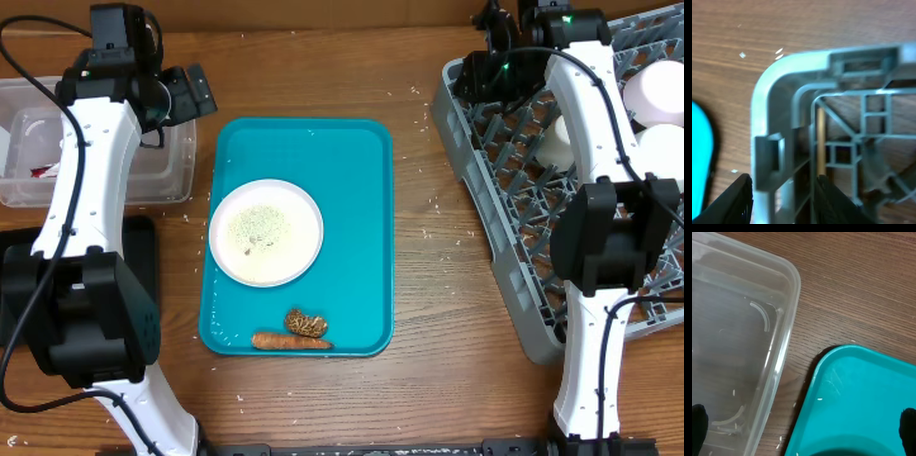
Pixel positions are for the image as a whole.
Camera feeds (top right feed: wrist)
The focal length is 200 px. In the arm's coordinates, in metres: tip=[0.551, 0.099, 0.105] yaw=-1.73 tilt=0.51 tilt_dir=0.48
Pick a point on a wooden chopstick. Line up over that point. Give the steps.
Wooden chopstick: at (820, 140)
Where the gripper would land: (816, 146)
Offset right in the picture ≈ 0.004 m
Offset up in the picture ≈ 0.007 m
Picture right, in the arm's axes = (cos(yaw), sin(yaw)) = (cos(-1.73), sin(-1.73)) = (-0.159, -0.987)
Picture up, in the arm's axes = (-sin(yaw), cos(yaw)) = (0.987, -0.159)
Move = offset right × picture right + offset up × picture up = 0.004 × (-0.159, -0.987) + 0.007 × (0.987, -0.159) = (0.006, -0.005) m
Target = tip + move = (0.551, 0.099) + (0.006, -0.005) = (0.557, 0.094) m
Distance to move = √(0.006² + (-0.005)²) = 0.008 m
Lined up before moving (within 0.02 m)? 0.008 < 0.02, so yes
